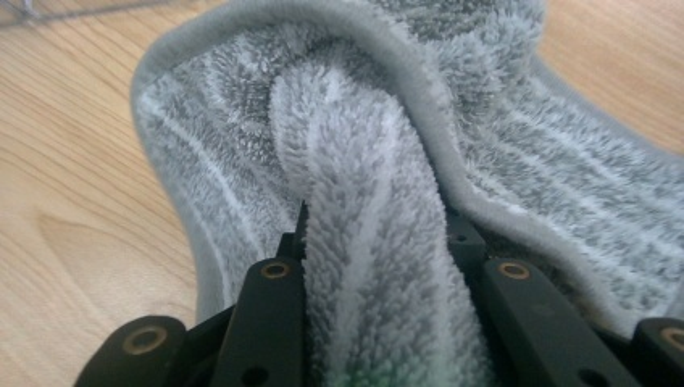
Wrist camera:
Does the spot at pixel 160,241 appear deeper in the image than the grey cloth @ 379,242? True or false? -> true
